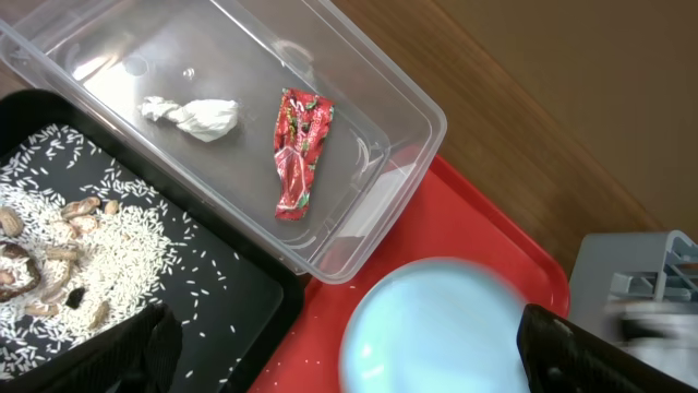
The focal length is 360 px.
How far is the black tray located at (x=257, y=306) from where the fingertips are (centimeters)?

approximately 24.6 cm

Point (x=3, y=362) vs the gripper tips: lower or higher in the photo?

lower

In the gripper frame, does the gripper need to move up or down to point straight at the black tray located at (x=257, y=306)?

down

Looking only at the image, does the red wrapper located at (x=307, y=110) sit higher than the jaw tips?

yes

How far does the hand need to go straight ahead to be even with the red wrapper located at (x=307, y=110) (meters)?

approximately 0.294 m

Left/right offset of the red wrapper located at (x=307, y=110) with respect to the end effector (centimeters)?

4.4 cm left

